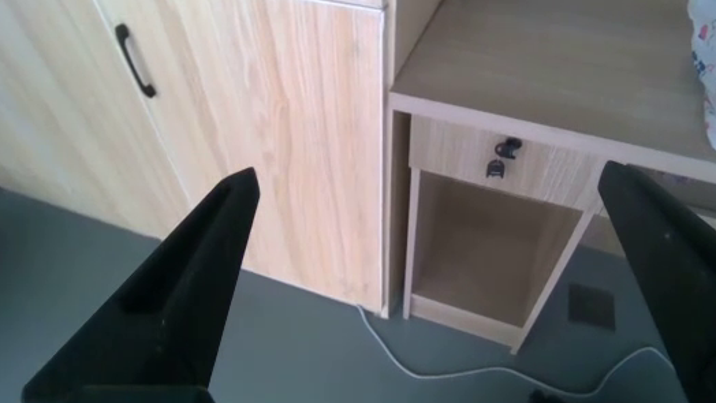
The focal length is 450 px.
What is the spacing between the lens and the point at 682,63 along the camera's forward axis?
1.955 ft

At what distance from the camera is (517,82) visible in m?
0.578

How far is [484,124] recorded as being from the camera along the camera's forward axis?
1.794 feet

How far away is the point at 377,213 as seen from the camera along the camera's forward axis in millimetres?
750

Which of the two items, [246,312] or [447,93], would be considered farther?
[246,312]

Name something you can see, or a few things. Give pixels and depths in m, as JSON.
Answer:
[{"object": "grey floor", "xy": [290, 354], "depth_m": 1.023}, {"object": "cabinet door", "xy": [250, 108], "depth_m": 0.670}, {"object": "keyed drawer", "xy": [500, 163], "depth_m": 0.582}]

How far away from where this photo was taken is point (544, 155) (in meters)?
0.564

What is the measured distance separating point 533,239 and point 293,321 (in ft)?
1.982

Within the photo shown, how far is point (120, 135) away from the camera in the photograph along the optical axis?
0.846m

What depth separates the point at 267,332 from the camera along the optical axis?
1057 millimetres

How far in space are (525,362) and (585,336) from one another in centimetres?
16.1

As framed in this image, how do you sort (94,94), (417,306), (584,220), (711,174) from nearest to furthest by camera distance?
(711,174)
(584,220)
(94,94)
(417,306)

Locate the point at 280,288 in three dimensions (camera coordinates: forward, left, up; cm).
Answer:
(112.1, 18.9, -21.7)

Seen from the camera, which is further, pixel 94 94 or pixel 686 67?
pixel 94 94

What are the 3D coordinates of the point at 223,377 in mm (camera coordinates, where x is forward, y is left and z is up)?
(997, 293, -386)

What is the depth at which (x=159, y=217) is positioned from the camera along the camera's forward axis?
3.388 ft

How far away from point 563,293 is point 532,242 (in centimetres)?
15.6

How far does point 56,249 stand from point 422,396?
100.9 centimetres
